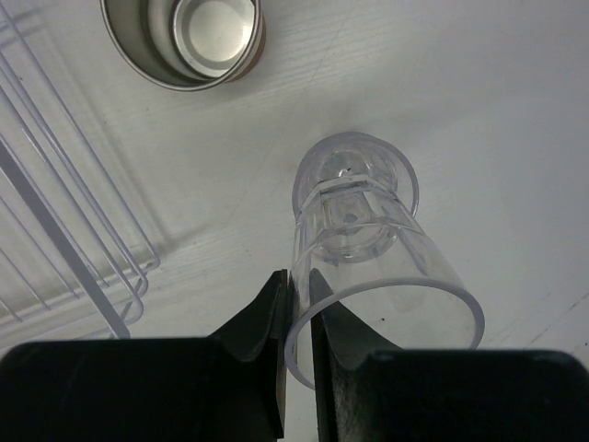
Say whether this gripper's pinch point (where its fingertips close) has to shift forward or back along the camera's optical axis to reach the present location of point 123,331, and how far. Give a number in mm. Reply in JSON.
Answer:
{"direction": "forward", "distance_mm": 57}

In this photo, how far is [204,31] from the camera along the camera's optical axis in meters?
0.249

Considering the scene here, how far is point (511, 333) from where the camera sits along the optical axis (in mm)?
343

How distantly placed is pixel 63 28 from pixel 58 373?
0.986ft

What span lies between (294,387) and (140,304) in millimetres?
171

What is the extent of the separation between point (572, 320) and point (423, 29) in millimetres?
297

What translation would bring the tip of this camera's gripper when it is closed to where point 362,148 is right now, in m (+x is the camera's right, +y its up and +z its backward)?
(0.047, 0.077, -0.125)

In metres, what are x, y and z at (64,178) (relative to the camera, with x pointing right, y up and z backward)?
(-0.190, 0.039, -0.287)

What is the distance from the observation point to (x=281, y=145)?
0.278 meters

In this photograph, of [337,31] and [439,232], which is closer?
[337,31]

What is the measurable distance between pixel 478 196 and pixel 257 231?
18.3cm

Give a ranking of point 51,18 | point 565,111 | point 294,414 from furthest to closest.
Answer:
point 294,414, point 565,111, point 51,18

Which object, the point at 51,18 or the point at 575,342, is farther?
the point at 575,342

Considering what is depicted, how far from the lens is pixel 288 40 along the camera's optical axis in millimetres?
252

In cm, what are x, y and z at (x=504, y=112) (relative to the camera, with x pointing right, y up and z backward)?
(15.2, 8.6, -26.9)

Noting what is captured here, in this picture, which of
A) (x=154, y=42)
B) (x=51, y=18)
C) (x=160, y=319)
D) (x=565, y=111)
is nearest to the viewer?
(x=154, y=42)

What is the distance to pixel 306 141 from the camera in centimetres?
27.7

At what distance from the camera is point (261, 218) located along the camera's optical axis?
0.300 meters

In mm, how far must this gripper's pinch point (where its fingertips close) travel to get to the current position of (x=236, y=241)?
167

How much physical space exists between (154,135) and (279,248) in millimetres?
133

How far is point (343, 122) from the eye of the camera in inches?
10.70

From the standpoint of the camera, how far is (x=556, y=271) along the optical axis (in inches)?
12.53

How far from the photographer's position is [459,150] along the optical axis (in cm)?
27.9

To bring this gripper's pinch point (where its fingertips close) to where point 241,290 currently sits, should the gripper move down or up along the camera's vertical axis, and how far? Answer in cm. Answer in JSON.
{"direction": "down", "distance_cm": 3.9}

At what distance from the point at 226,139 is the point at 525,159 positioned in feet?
0.767

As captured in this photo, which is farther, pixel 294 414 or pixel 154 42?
pixel 294 414

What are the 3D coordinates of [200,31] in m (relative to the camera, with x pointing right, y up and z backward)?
(-0.071, 0.135, -0.249)
